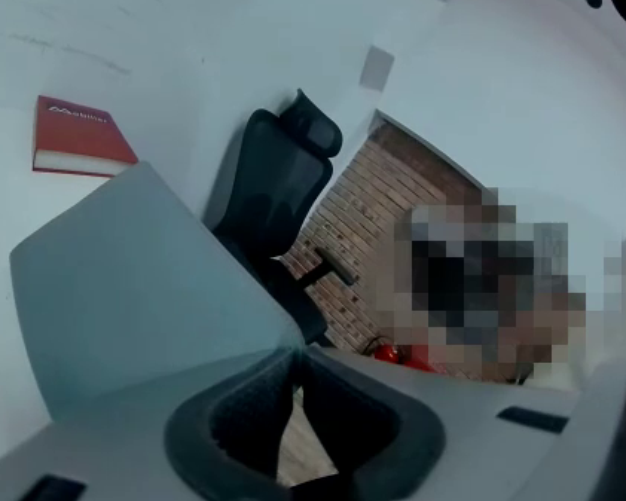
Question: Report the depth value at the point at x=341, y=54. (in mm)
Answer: approximately 777 mm

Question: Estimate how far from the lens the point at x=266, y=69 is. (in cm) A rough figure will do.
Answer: approximately 60 cm

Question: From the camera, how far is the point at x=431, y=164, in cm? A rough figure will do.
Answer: approximately 118 cm

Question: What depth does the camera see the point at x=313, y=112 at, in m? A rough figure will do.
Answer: approximately 0.81 m

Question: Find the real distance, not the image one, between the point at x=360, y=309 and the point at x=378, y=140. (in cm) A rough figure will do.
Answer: approximately 107 cm

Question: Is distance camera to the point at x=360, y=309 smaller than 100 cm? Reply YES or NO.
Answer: NO

